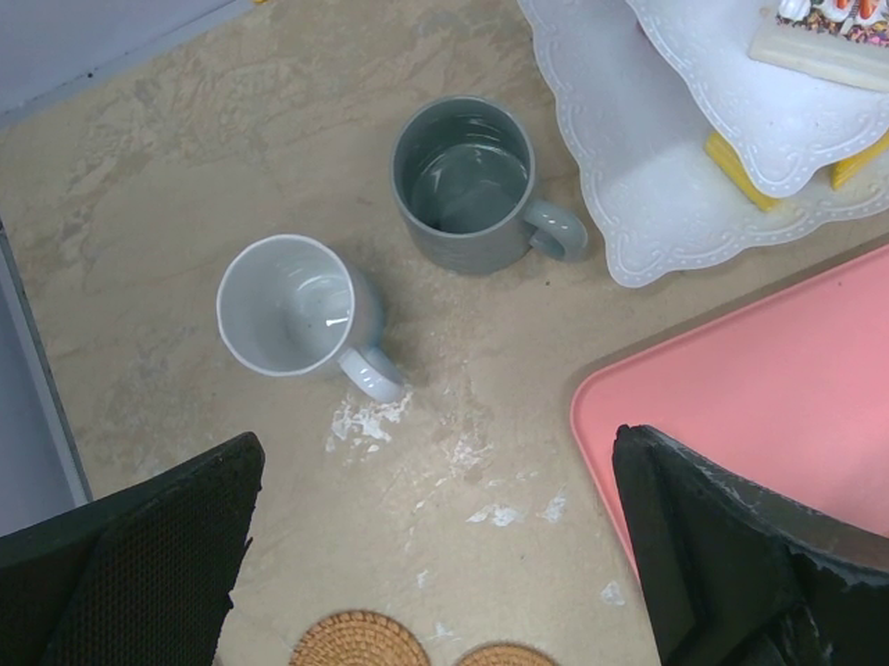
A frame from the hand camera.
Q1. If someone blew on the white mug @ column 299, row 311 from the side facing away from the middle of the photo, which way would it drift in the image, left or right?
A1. Right

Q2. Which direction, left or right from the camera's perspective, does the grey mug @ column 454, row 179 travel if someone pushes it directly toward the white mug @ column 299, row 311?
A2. Left

